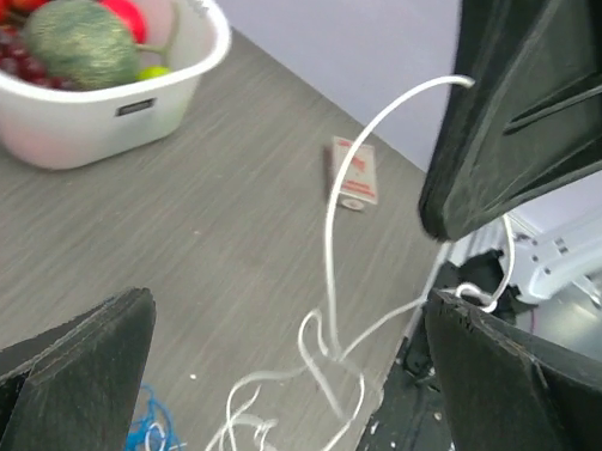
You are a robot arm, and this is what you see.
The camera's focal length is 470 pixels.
(1) Tell me the distance from the camera to pixel (497, 329). In centimeters, please. Return JSON.
Solution: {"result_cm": 10.3}
(2) Does pixel (511, 192) or pixel (154, 61) sit farther from the camera? Return JSON.
Solution: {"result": "pixel (154, 61)"}
(3) What's the front-to-back distance from pixel (473, 229) to pixel (406, 49), relative to the camera (centimeters)? Return JSON.
Solution: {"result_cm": 59.9}
(4) Pixel (400, 35) or pixel (504, 305), farther from camera? Return JSON.
Solution: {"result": "pixel (400, 35)"}
(5) Now find how far pixel (504, 305) is from pixel (400, 35). In centimeters, please. Return JSON.
Solution: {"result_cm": 44.3}
(6) Length of the straight line joining pixel (497, 329) and pixel (473, 229) (centimeters)? Return JSON.
Solution: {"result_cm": 4.3}
(7) distance from pixel (406, 49) to pixel (511, 192) (centimeters)? Return JSON.
Solution: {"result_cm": 65.9}
